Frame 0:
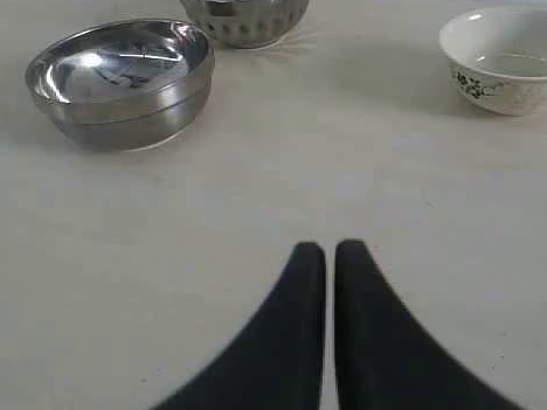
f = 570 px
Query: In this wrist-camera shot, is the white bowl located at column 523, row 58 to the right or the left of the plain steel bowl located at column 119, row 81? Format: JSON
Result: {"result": "right"}
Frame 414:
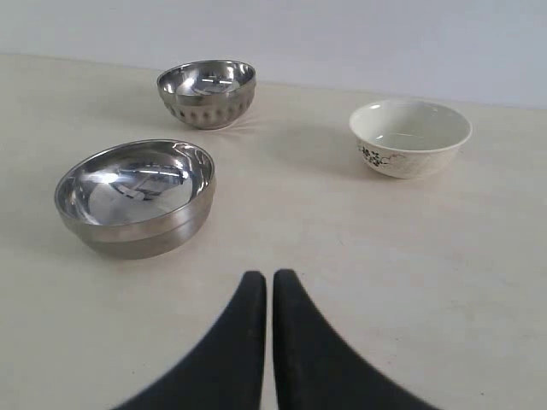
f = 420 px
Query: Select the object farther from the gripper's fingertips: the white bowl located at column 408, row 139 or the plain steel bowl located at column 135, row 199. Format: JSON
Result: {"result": "white bowl"}
